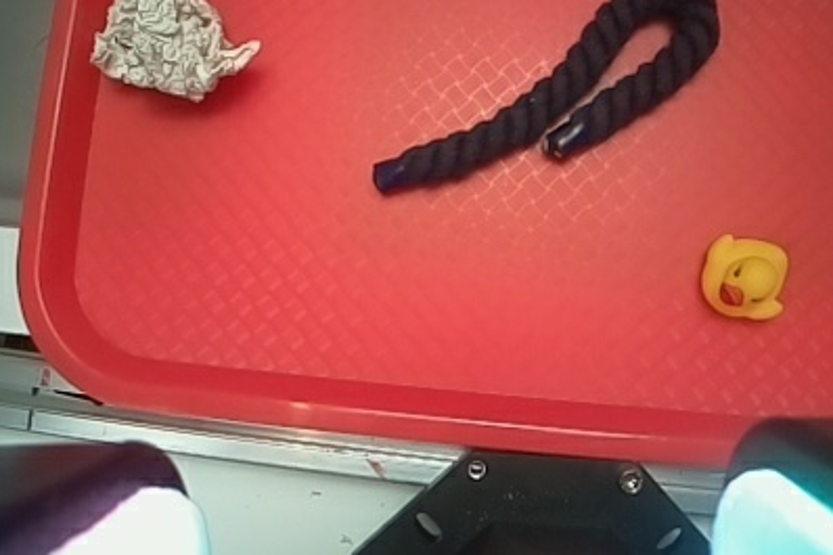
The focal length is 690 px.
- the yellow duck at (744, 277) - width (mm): 32
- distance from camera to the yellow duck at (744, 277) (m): 0.27
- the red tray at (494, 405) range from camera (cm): 28
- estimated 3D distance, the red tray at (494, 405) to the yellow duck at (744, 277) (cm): 11
